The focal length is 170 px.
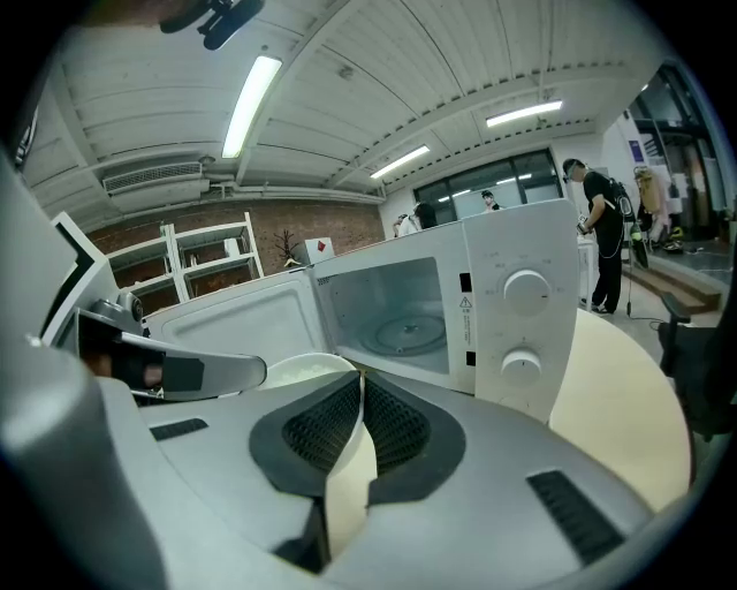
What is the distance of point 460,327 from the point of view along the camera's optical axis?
0.202 metres

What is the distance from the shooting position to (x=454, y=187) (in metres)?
3.601

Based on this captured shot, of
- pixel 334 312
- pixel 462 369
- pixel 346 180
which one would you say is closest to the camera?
pixel 462 369

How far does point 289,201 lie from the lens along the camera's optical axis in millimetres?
3050

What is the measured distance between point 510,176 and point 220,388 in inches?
193.49

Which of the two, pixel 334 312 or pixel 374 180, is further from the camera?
pixel 374 180

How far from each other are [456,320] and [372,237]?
15.460 feet

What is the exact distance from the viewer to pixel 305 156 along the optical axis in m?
2.365

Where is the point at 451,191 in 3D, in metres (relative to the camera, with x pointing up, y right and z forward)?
(2.398, 2.080, 3.678)

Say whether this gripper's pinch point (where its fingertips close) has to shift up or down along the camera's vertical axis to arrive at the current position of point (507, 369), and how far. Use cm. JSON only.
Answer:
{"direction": "down", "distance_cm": 2.7}

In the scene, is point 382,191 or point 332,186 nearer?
point 332,186

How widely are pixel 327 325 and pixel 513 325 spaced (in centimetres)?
36.8

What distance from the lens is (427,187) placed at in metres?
4.005

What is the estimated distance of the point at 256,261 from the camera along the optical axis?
2068 millimetres

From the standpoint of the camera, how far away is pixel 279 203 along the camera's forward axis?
9.526 ft

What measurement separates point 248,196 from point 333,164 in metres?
1.645

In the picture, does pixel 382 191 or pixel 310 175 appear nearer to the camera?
pixel 310 175

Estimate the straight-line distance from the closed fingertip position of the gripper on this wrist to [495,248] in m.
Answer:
0.147

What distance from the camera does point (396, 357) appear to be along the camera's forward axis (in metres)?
0.314

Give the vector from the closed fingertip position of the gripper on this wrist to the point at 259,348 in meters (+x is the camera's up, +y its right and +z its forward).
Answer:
(-0.068, -0.215, 0.213)

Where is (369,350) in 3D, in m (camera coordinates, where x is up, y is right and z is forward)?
(-0.130, 0.005, 0.362)

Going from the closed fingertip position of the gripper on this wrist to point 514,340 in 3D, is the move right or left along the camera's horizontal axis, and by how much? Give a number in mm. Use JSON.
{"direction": "right", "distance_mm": 146}

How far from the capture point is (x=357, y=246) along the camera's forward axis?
4.279 m

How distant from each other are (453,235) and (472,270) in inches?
2.01

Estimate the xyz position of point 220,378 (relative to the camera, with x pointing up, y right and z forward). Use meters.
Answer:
(-0.059, -0.098, 0.090)

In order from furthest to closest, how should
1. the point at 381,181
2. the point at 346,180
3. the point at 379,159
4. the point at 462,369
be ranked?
1. the point at 381,181
2. the point at 346,180
3. the point at 379,159
4. the point at 462,369

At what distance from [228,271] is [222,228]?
745 mm
